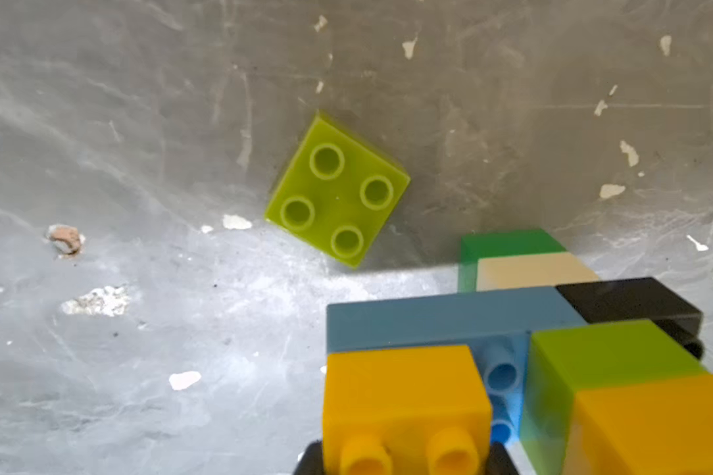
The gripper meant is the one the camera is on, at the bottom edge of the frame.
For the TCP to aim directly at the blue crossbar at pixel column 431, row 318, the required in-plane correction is 9 millimeters right and 20 millimeters up.
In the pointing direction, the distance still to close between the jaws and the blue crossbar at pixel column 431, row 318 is 24 millimeters.
